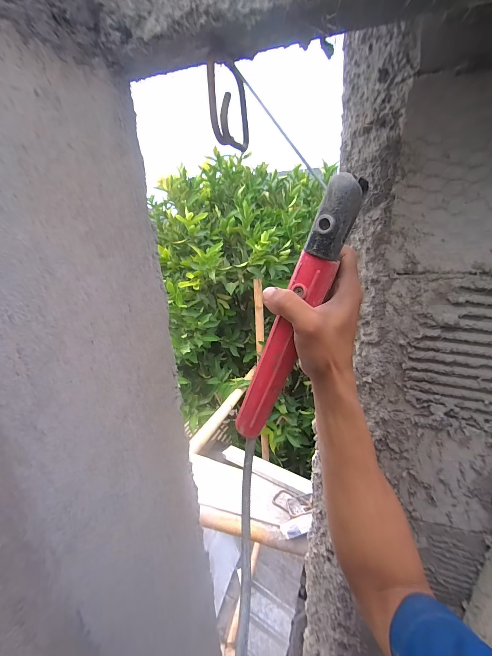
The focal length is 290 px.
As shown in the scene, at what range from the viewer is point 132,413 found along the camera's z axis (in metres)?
0.358

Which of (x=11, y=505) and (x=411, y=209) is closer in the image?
(x=11, y=505)

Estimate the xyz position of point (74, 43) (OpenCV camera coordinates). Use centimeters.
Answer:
(-14.7, -24.4, 25.9)

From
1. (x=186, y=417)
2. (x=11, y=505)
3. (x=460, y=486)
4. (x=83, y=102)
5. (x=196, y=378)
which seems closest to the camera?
(x=11, y=505)

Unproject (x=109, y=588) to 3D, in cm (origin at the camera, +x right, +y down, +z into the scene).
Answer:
(-16.5, 31.6, 33.6)

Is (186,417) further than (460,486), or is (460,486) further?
(186,417)

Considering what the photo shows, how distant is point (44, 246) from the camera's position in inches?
9.51

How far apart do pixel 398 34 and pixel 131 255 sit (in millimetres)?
369

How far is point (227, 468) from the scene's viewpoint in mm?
1378

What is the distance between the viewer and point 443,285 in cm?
35.5

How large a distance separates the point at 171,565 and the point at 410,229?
629 millimetres

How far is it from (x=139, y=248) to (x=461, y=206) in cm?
36.7

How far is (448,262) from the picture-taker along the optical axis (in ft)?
1.143

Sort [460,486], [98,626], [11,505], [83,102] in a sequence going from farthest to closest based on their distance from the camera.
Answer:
[460,486] → [98,626] → [83,102] → [11,505]

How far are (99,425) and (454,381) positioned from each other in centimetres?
44.3

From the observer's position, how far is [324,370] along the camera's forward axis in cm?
26.2

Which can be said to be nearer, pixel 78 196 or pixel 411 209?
pixel 78 196

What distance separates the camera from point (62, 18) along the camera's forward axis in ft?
0.817

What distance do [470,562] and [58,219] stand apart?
0.753m

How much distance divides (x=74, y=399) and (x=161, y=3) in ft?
1.159

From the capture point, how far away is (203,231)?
2.733m

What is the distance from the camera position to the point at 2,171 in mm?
210

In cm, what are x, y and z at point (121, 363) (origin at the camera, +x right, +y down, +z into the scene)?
(-14.5, 4.3, 33.6)
